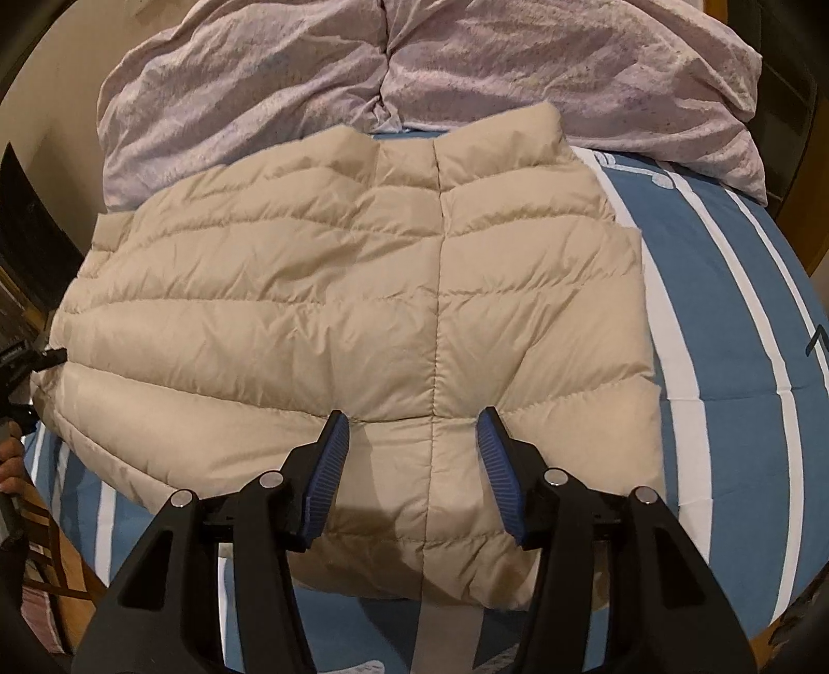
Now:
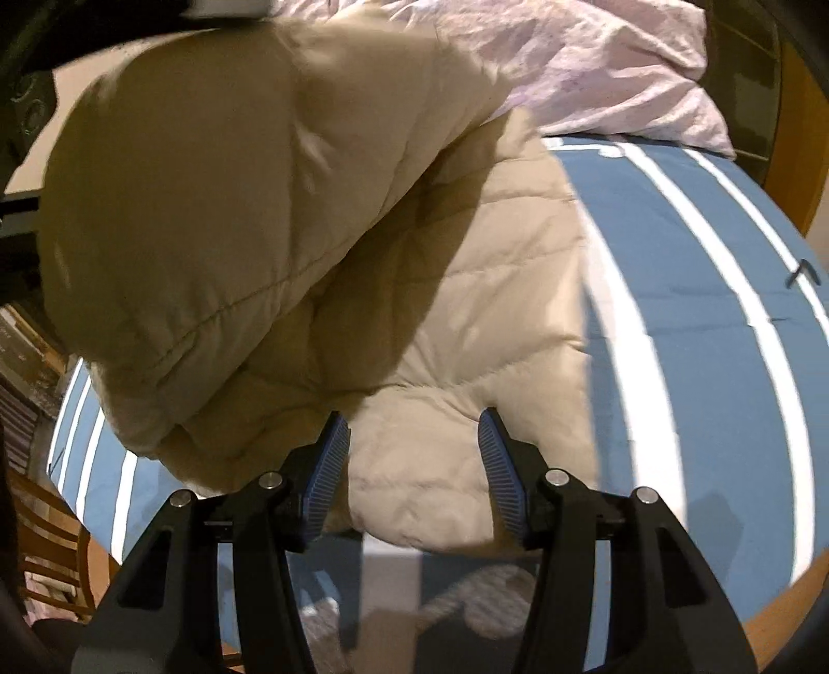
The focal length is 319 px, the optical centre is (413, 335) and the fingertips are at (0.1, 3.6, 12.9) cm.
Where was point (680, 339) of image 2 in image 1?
[724, 405]
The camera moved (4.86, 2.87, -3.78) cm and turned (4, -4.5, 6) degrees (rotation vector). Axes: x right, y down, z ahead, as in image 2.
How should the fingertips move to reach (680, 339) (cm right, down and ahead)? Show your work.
Match in image 1: (724, 405)
Lens distortion: too large to triangulate
Depth by eye ≈ 14.6 cm
Right of the camera ≈ 16.5 cm
Down from the camera ≈ 0.2 cm
From the fingertips = (right, down, depth) - fingertips = (16.5, 0.2, 14.6) - (0.1, 3.6, 12.9) = (16.4, -3.4, 1.7) cm
Between the fingers? no
